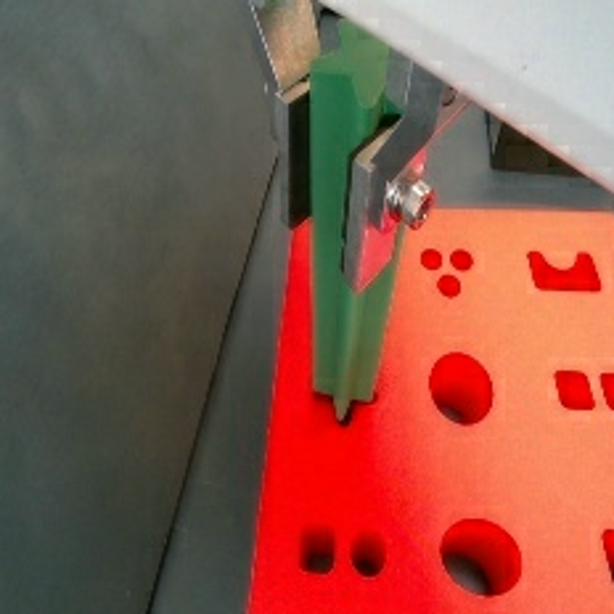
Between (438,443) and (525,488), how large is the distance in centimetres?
4.5

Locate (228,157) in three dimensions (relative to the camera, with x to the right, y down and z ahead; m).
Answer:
(-0.069, -0.099, 0.367)

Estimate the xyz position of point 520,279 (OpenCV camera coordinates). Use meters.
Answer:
(0.139, -0.014, 0.269)

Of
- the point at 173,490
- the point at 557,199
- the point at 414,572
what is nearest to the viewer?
the point at 414,572

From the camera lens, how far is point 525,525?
199 mm

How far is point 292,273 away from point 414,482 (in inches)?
5.12

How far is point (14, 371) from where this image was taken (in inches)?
8.48

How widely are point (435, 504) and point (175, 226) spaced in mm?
227

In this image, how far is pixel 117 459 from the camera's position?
0.793 feet

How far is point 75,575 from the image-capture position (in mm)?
213

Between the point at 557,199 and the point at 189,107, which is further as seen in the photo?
the point at 557,199

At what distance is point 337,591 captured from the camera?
192mm

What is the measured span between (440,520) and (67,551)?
0.631ft

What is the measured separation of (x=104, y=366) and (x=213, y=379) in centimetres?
8.0

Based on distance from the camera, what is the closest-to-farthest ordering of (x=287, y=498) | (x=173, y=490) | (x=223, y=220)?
(x=287, y=498) < (x=173, y=490) < (x=223, y=220)

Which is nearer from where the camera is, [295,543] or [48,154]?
[295,543]

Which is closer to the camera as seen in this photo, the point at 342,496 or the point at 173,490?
the point at 342,496

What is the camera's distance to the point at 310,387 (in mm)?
243

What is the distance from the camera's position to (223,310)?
1.062 ft

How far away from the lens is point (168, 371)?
0.278m

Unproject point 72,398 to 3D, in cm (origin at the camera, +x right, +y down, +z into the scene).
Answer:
(-13.3, 3.9, 23.2)

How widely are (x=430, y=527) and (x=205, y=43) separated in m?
0.352

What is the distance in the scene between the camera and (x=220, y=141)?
0.364m
